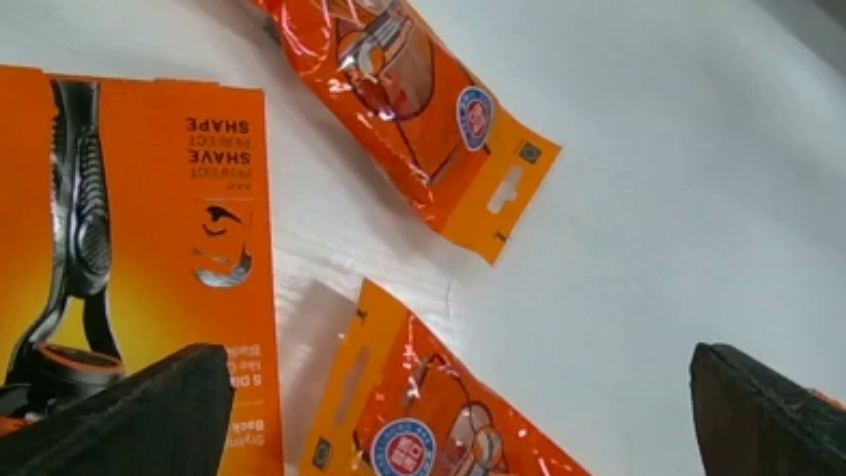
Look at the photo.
Q: Viewed in portrait after a clockwise quarter-turn, does the orange box near <87, 220> lie toward the bottom or top?
A: top
Q: In a left-to-right mirrored copy of this picture, which half holds the part of the orange box near <87, 220>: left or right?
A: right
